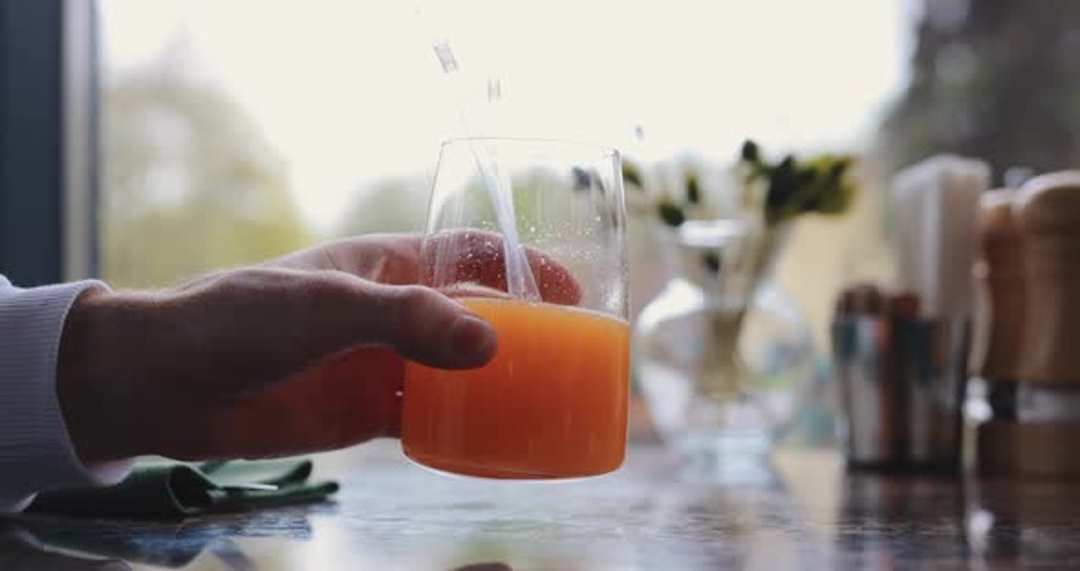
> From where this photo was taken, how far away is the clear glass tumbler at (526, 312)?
70.1 centimetres
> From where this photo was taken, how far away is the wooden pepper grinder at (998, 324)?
115.2 centimetres
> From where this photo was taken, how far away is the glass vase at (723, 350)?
112.1 centimetres
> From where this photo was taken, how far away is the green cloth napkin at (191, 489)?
78.3 centimetres
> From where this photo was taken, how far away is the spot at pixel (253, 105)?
142.4 centimetres
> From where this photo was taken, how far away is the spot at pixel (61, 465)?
69.5 centimetres
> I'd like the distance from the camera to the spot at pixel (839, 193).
114.5 centimetres
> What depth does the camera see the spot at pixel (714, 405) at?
111.1 centimetres
